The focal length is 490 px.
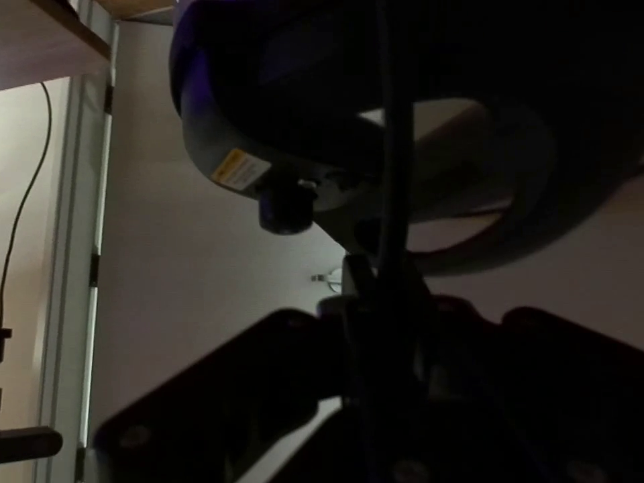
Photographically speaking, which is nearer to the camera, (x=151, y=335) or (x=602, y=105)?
(x=602, y=105)

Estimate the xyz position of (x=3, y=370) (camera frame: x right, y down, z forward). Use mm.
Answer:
(-987, 400, 1466)

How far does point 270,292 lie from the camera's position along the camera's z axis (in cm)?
170.1

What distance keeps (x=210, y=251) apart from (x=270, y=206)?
1477 mm

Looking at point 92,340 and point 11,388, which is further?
point 92,340

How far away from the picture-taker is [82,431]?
1542 mm

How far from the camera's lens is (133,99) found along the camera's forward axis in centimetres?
174.9

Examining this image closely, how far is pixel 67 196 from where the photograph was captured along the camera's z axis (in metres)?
1.51

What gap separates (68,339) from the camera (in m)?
1.50

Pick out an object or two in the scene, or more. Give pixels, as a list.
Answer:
- cable (399, 155)

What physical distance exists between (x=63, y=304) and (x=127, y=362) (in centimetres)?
28.1

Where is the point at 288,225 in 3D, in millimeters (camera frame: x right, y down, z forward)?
(-18, -9, 256)

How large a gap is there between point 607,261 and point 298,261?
945 mm

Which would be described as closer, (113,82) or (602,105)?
(602,105)

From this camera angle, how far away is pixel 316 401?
4.98 inches

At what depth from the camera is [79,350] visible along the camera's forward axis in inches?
60.75

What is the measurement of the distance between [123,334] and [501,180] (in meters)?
1.59

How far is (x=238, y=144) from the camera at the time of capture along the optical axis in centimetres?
21.6
